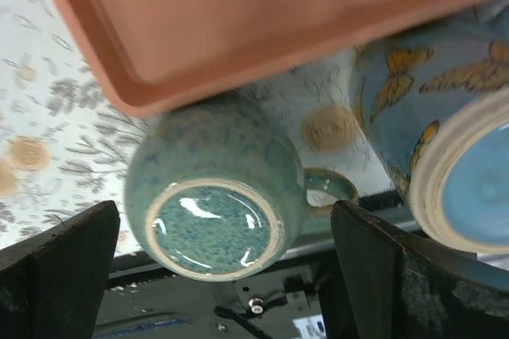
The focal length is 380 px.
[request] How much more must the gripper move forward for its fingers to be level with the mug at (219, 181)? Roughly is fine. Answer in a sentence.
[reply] The forward distance from the fingertips along the tool axis to the mug at (219, 181) is 3 cm.
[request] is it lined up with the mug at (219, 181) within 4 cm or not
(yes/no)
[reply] Yes
